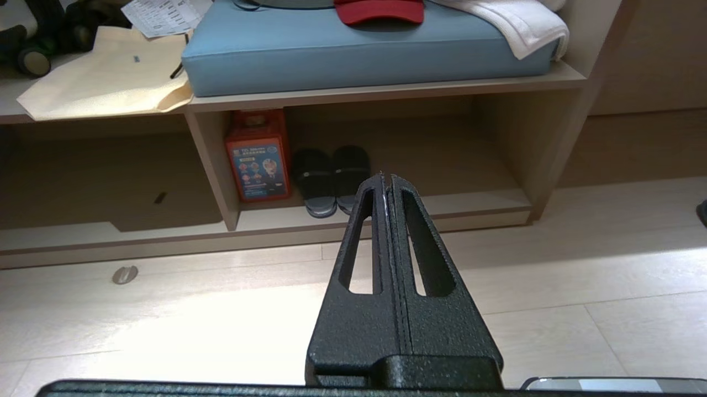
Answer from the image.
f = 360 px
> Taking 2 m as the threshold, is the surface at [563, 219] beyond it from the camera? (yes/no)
No.
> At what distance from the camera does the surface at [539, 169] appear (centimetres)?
Approx. 91.1 cm.
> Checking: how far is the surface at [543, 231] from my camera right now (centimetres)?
Approx. 98.3 cm.
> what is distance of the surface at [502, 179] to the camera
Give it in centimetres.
Approx. 103.0 cm.
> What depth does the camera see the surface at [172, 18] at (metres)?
Approx. 0.937 m.
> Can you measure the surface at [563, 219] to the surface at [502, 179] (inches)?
Approx. 8.1 in.
